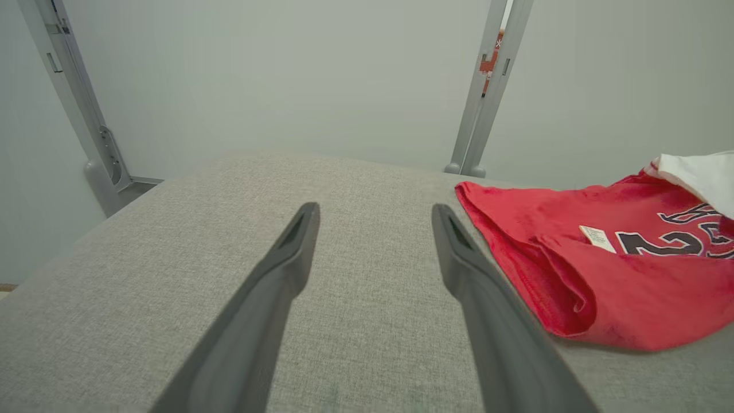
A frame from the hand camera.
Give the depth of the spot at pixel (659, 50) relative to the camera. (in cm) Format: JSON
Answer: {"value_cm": 54.0}
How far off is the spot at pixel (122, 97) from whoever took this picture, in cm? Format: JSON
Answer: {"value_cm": 72.5}
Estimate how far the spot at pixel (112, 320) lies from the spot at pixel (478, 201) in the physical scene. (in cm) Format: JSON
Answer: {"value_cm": 34.2}
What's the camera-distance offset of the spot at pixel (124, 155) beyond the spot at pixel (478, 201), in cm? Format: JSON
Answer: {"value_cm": 50.5}
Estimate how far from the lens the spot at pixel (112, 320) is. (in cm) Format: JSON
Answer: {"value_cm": 19.0}
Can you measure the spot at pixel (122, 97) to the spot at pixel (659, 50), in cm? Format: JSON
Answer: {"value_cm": 126.8}
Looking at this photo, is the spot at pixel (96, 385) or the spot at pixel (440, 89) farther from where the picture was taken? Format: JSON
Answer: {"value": "spot at pixel (440, 89)"}
